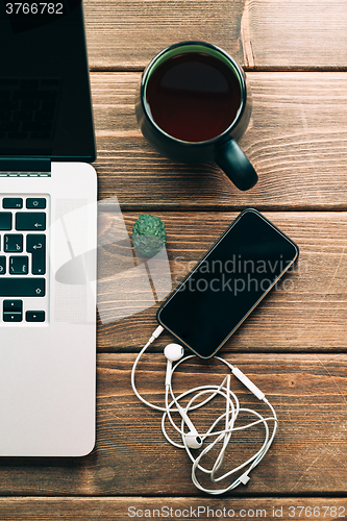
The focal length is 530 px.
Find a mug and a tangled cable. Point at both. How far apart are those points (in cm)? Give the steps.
Mug: at (197, 108), depth: about 44.2 cm
Tangled cable: at (225, 418), depth: about 48.9 cm
Difference across the image: about 27.3 cm
Depth difference = 48.9 - 44.2 = 4.7 cm
Distance = sqrt(difference across the image^2 + depth difference^2) = sqrt(27.3^2 + 4.7^2) = 27.7 cm
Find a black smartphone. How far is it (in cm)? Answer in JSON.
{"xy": [227, 283], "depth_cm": 48.9}
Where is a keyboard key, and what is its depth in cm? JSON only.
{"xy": [36, 252], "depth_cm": 45.8}
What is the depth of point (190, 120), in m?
0.441
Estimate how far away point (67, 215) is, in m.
0.469
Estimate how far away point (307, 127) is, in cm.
50.4
